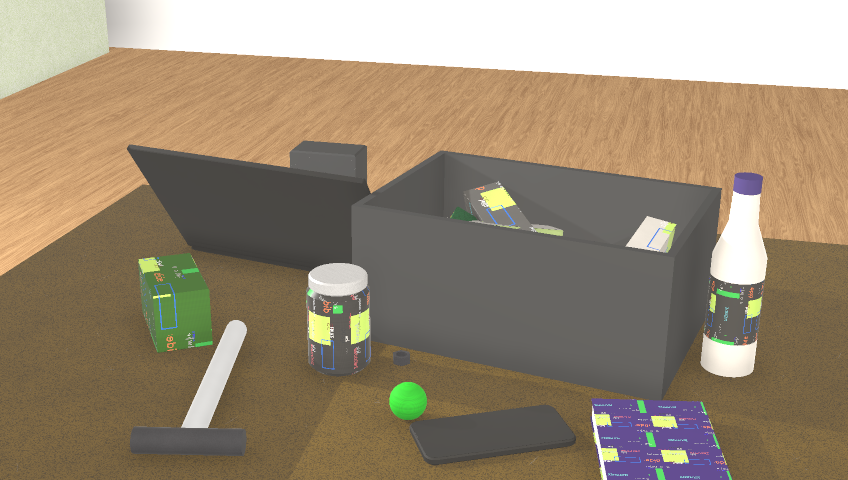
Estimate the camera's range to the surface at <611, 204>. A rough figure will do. It's roughly 5 feet from the lens.
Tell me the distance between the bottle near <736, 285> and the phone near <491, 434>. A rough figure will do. About 1 foot, straight-line.
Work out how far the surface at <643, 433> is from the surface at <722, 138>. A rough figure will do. Looks like 12 feet.
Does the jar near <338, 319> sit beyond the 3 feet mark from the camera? Yep
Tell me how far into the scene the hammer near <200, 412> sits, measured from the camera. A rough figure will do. The hammer near <200, 412> sits about 4 feet away.
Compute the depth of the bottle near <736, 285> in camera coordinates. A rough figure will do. Somewhere near 4 feet.
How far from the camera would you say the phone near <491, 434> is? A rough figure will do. Around 4 feet.
